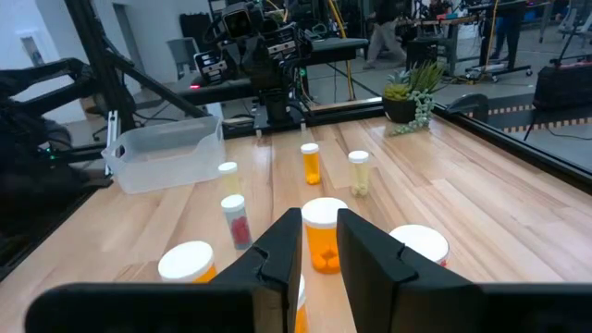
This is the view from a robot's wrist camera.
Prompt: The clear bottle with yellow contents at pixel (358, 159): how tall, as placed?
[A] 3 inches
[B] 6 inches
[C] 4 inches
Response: A

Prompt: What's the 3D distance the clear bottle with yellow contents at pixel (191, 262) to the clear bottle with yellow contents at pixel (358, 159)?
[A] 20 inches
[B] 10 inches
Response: B

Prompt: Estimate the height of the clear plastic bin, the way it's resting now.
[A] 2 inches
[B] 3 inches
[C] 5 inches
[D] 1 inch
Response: B

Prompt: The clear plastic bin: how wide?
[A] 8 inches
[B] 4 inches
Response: A

